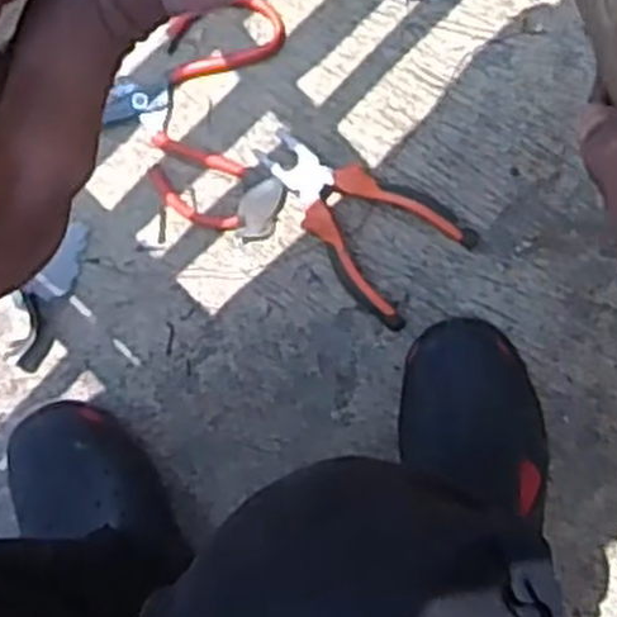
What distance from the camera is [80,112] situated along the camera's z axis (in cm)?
21.2

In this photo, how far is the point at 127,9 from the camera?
0.677 ft

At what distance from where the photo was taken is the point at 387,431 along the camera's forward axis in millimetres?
692

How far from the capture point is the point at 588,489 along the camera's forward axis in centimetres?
69.3

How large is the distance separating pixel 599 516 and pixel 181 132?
402 millimetres

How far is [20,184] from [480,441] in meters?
0.489

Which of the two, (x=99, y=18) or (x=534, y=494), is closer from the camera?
(x=99, y=18)

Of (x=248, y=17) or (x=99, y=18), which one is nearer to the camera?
(x=99, y=18)

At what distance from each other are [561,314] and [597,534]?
16.3 centimetres

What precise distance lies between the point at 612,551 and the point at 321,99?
384 millimetres

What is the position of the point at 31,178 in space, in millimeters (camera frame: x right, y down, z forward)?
(-57, -27, 209)

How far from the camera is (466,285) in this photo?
682mm

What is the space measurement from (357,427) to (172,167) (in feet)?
0.728

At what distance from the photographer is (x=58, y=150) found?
0.694 ft

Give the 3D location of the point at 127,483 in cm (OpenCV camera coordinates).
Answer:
(-12.4, 12.0, 68.2)

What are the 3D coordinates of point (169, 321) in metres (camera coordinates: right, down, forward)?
(-0.097, 0.009, 0.693)

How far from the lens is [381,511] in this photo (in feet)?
1.008

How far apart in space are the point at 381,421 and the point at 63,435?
0.711 feet

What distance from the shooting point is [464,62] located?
0.665m

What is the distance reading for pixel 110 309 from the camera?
0.694 m
